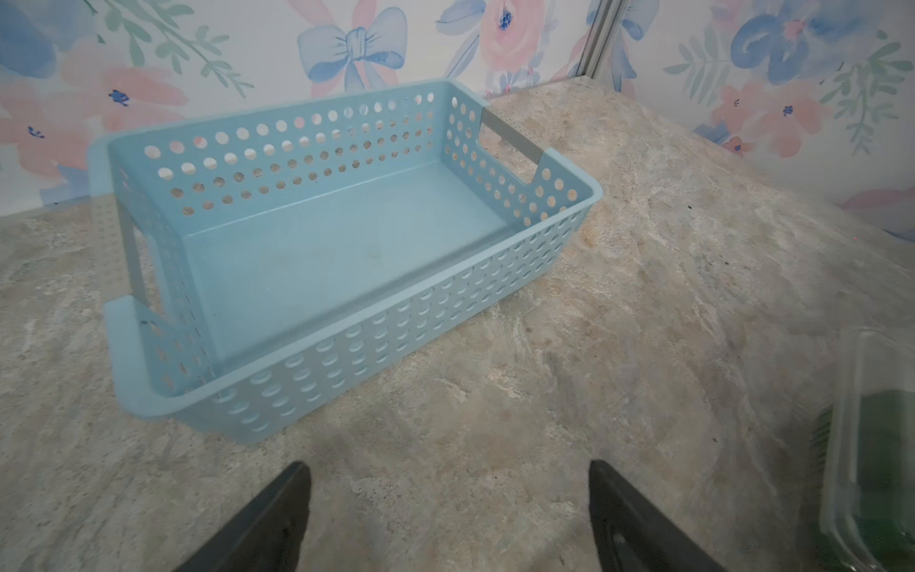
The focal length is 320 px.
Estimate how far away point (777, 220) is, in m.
0.415
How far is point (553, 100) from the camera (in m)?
0.558
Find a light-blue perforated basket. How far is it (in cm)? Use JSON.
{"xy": [396, 346], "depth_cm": 21.0}
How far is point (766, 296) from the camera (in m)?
0.328
